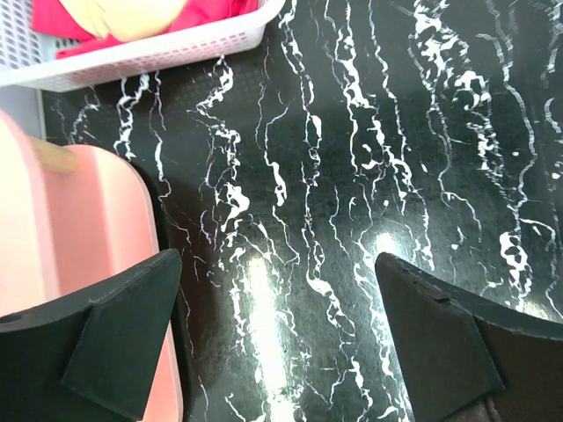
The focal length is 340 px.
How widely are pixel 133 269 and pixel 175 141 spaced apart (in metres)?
0.338

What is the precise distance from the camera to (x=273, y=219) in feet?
1.332

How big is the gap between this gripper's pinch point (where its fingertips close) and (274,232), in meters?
0.256

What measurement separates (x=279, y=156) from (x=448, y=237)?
21.5 centimetres

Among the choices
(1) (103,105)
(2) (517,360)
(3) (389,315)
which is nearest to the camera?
(2) (517,360)

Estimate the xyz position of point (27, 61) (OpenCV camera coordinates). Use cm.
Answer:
(-31.0, -18.6, 41.2)

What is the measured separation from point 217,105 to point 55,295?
0.277 m

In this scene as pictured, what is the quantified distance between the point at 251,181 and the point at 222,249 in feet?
0.289

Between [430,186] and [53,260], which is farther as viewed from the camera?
[430,186]

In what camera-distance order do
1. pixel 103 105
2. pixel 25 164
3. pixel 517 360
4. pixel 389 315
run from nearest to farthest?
pixel 517 360, pixel 389 315, pixel 25 164, pixel 103 105

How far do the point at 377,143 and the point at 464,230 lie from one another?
13.9 cm

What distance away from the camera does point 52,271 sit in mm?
237

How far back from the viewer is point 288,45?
416mm

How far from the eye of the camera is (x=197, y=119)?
422mm

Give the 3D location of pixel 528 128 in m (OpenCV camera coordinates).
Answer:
(0.278, -0.097, 0.384)

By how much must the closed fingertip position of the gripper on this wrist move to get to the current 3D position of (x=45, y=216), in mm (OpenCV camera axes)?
(-165, -18, 89)

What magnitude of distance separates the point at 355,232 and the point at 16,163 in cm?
31.8

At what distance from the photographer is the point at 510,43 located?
39.2cm

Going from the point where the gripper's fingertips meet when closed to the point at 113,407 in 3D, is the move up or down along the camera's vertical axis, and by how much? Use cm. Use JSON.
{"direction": "down", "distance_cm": 3.2}

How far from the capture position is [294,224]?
40.3 cm

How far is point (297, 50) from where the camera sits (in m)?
0.415

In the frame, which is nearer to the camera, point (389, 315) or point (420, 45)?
point (389, 315)

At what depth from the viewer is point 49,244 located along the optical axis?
0.239 metres

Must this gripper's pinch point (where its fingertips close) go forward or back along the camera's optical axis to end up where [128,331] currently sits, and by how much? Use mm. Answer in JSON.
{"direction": "back", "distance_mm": 51}

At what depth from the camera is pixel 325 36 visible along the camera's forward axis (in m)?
0.413

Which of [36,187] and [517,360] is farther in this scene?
[36,187]

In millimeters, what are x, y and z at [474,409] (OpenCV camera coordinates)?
(43, 44, 77)
